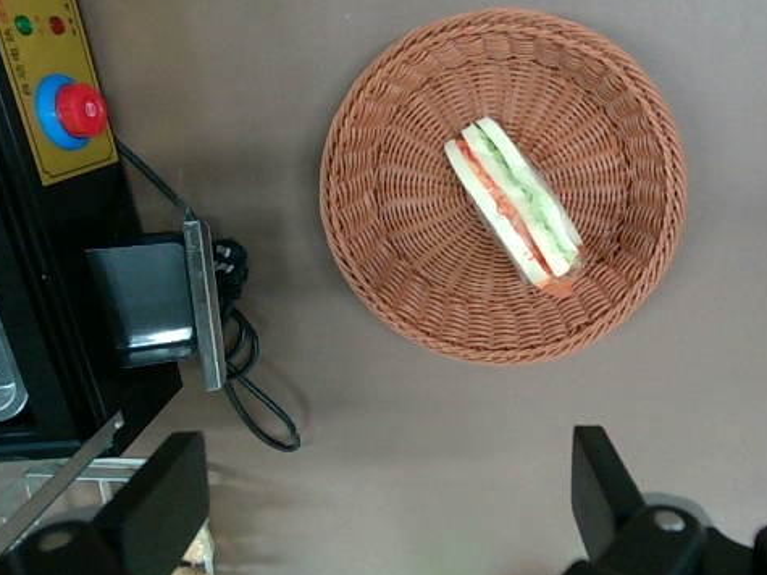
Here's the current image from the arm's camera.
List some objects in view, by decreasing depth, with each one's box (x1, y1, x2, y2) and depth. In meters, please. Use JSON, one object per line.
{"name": "brown wicker basket", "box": [321, 10, 686, 363], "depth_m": 0.557}
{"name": "wrapped sandwich", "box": [444, 118, 583, 297], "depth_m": 0.452}

